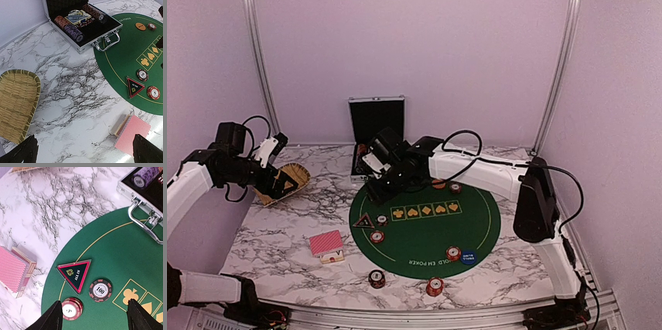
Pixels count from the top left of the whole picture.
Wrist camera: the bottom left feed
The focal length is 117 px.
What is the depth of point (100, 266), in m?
0.211
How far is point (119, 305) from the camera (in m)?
0.196
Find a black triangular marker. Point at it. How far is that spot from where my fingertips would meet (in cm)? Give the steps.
Where the fingertips would meet: pixel (95, 306), depth: about 9.4 cm
Black triangular marker: pixel (74, 274), depth: about 20.6 cm
Forward = object depth - fingertip depth = 20.6 - 9.4 = 11.2 cm
Right of the fingertips: about -3.6 cm
Down from the fingertips: about -0.4 cm
Straight-line distance = sqrt(forward^2 + right^2 + down^2) = sqrt(11.2^2 + (-3.6)^2 + (-0.4)^2) = 11.8 cm
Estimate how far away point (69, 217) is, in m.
0.233
